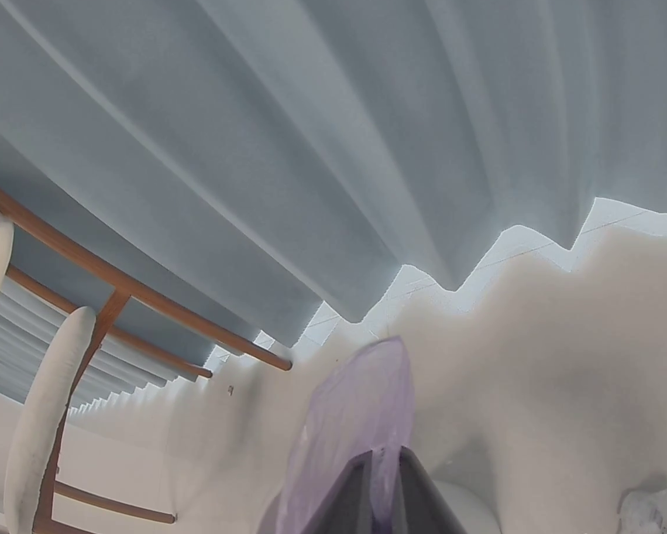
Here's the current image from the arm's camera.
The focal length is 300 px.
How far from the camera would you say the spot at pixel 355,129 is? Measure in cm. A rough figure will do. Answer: 33 centimetres
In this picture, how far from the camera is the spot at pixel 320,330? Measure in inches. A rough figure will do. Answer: 27 inches
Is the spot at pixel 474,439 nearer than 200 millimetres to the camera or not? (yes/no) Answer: no
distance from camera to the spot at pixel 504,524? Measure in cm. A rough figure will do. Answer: 27 centimetres
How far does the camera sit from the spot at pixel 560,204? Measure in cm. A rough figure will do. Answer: 37 centimetres
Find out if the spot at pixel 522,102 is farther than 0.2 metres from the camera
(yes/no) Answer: yes
